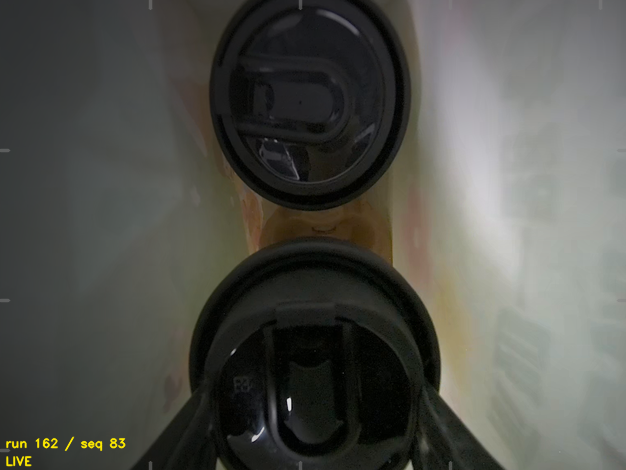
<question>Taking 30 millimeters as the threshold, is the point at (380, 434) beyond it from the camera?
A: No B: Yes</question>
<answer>B</answer>
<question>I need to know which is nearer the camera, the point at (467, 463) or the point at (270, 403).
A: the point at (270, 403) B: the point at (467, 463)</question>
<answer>B</answer>
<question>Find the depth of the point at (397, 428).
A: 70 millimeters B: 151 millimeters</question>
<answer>A</answer>
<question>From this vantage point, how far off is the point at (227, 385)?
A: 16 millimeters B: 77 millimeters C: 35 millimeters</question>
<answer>B</answer>
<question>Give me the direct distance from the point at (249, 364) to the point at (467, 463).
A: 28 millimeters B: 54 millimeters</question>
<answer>B</answer>
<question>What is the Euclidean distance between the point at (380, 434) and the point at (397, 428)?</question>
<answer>13 millimeters</answer>
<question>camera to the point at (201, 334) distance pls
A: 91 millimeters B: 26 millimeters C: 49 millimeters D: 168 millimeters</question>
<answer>A</answer>
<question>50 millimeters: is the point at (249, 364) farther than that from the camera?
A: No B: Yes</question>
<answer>B</answer>
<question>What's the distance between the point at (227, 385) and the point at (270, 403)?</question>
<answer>13 millimeters</answer>
